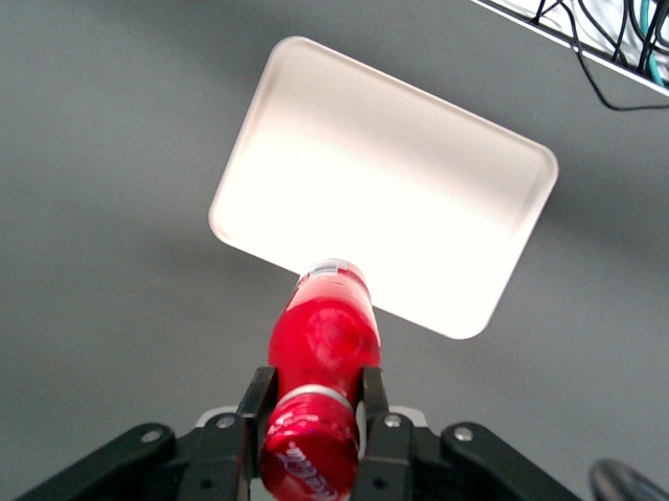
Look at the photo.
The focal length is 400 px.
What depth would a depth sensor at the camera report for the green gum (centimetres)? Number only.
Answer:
Green gum not found.
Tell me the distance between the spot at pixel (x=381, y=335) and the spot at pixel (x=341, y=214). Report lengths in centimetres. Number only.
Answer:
17
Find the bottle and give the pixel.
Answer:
(x=327, y=325)
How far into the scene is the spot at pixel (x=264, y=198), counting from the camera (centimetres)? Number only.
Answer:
50
